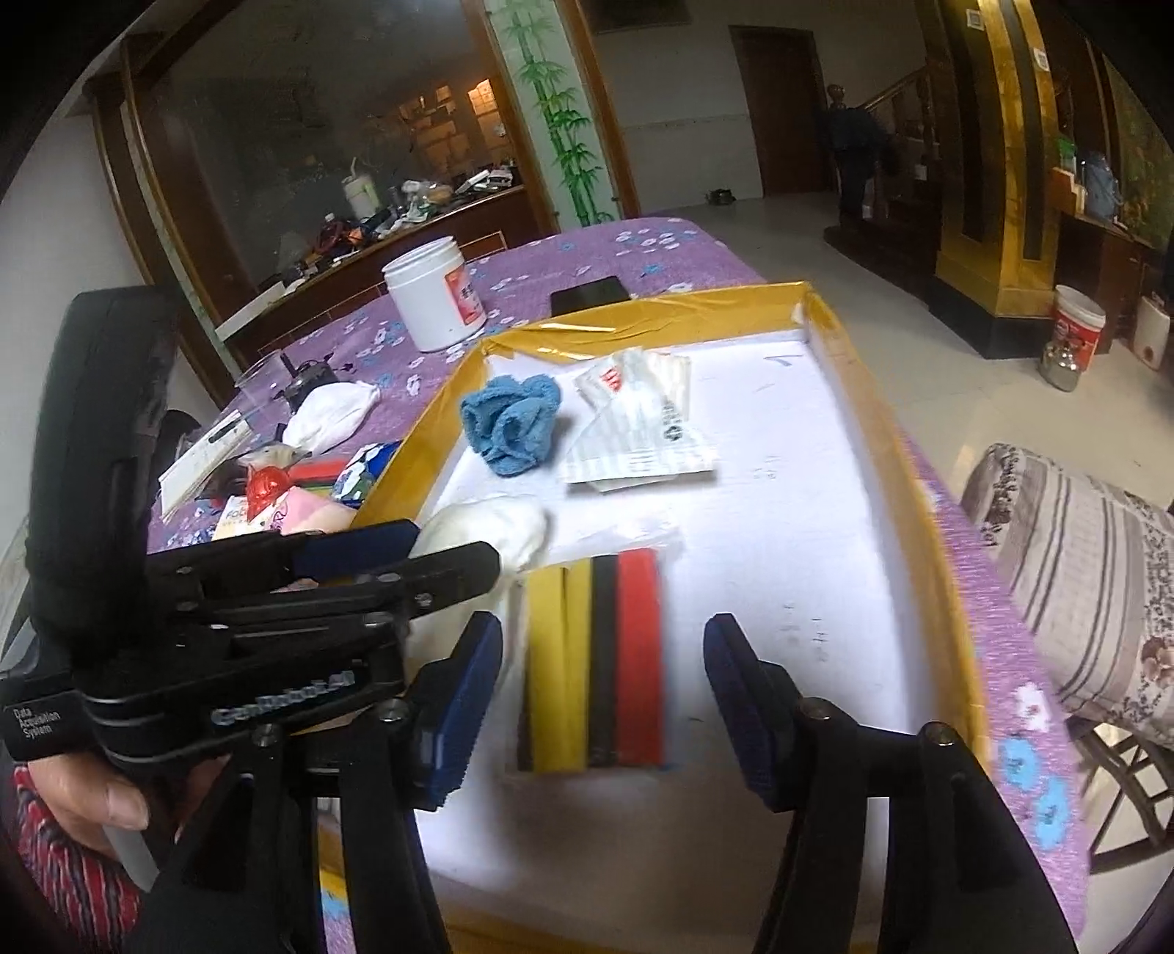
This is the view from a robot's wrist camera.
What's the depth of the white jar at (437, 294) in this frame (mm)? About 404 millimeters.
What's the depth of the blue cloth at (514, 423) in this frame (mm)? About 220 millimeters.
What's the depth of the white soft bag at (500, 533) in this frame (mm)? About 187 millimeters.
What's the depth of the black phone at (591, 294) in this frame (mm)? About 425 millimeters.
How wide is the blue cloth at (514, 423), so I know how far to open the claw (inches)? About 1.9 inches.
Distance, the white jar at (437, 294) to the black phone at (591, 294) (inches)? About 6.2 inches.
